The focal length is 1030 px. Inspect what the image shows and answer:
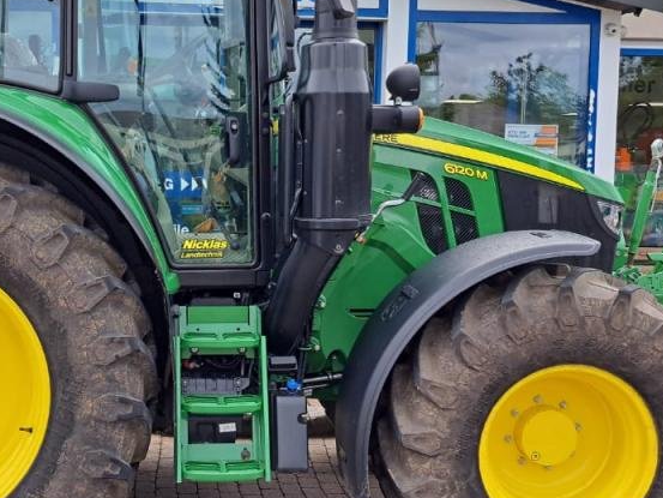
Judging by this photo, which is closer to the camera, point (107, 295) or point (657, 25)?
point (107, 295)

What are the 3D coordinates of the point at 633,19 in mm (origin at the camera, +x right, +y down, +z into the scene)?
(2866, -2200, 10336)

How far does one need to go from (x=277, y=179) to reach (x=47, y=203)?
0.90 m

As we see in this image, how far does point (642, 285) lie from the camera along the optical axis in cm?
499

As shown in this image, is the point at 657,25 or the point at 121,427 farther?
the point at 657,25

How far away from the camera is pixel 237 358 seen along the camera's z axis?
3.75m

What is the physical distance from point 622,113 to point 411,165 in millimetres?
6846

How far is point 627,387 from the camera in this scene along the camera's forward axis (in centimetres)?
372

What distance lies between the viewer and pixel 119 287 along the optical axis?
3295mm

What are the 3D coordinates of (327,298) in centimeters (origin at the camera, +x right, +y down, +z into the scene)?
(-2, 19, 407)

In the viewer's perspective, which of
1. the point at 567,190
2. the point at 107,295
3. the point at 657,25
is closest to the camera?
the point at 107,295

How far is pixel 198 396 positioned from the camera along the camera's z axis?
359cm

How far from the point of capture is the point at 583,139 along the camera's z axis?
8.91 metres

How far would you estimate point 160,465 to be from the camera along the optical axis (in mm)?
5286

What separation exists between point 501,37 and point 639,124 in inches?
104

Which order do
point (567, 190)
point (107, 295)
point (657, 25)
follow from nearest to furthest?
point (107, 295) → point (567, 190) → point (657, 25)

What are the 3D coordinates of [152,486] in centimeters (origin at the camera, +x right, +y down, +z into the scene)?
(-87, 115, 490)

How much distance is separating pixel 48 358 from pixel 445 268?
1.44 meters

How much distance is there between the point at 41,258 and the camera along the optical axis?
3218 millimetres

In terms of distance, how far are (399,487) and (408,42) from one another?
219 inches

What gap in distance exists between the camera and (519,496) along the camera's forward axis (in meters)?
3.74

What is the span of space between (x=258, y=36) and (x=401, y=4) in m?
4.86

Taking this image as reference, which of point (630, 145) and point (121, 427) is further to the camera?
point (630, 145)
